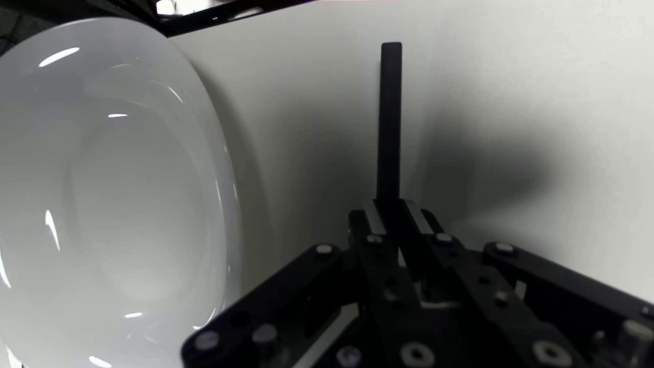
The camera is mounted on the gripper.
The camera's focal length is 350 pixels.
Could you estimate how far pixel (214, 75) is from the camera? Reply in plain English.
Close to 0.204 meters.

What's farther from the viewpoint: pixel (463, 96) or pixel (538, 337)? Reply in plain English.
Pixel (463, 96) is the more distant one.

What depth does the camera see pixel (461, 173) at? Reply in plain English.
It's 0.166 meters away.

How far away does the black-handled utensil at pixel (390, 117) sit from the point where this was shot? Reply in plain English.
Around 0.165 meters.

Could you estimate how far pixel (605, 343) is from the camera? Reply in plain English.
Roughly 0.091 meters from the viewpoint.

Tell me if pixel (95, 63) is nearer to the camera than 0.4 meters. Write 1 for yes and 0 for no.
1

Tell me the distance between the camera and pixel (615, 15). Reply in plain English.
The depth is 0.142 meters.

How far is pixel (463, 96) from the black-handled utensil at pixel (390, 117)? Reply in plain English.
The distance is about 0.035 meters.

